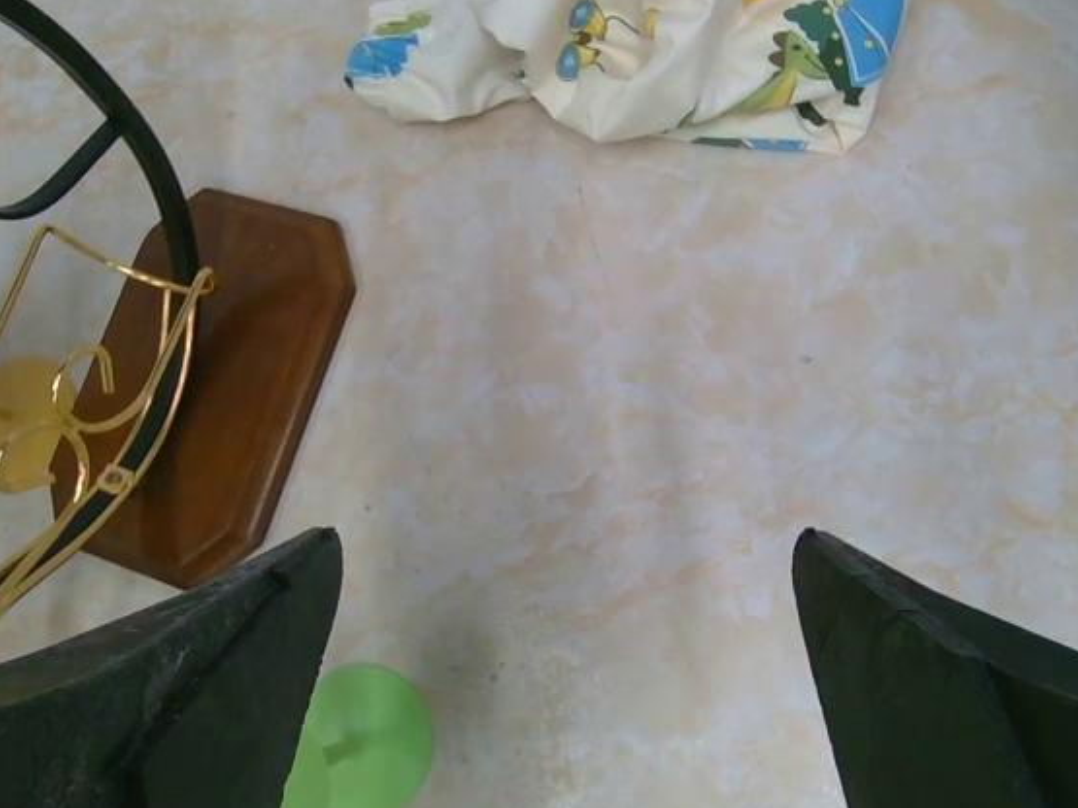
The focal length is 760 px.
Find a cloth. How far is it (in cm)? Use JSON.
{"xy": [735, 55], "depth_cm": 36.7}
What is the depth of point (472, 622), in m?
0.380
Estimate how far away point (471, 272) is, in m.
0.415
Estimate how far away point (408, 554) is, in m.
0.392
